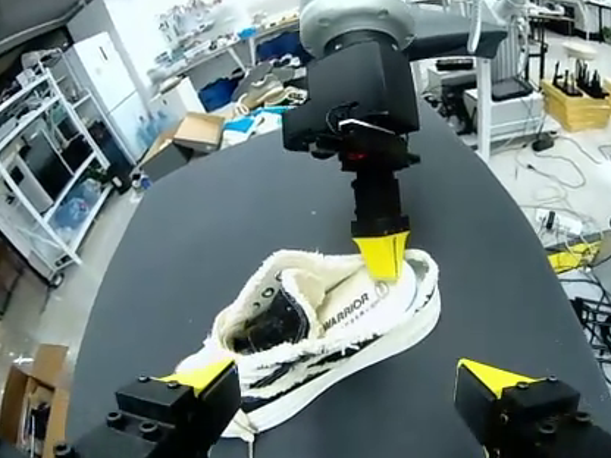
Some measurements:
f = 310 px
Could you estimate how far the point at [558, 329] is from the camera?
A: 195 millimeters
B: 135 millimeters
A
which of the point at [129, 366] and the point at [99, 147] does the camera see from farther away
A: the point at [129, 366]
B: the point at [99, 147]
B
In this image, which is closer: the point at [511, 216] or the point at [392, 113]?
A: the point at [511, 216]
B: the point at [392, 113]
B
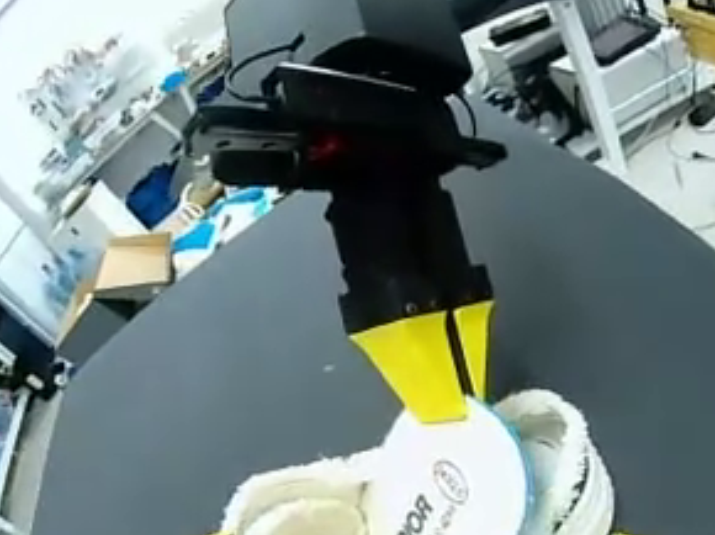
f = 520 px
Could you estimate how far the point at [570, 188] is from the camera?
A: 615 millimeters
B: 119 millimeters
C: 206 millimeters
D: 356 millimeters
D
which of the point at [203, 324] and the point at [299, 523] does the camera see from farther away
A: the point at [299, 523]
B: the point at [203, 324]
B
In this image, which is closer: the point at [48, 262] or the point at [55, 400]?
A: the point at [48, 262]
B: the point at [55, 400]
B
